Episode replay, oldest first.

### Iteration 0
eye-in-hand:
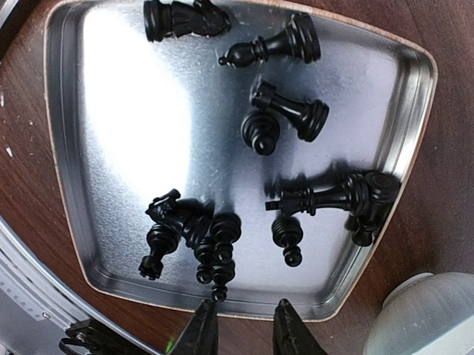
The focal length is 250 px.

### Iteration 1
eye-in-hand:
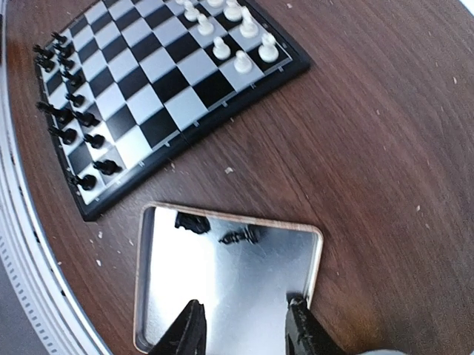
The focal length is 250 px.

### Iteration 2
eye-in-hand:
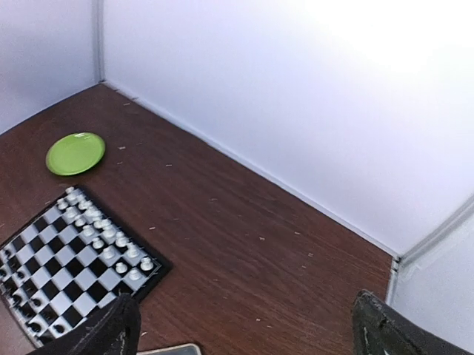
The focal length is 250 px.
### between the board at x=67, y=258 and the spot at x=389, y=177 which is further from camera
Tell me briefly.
It's the spot at x=389, y=177.

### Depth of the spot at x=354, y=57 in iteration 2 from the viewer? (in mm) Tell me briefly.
About 406 millimetres from the camera.

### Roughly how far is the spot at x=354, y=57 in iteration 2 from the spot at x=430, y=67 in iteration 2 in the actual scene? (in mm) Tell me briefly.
Estimated: 149 millimetres.

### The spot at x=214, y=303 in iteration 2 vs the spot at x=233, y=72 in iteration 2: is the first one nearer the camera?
yes

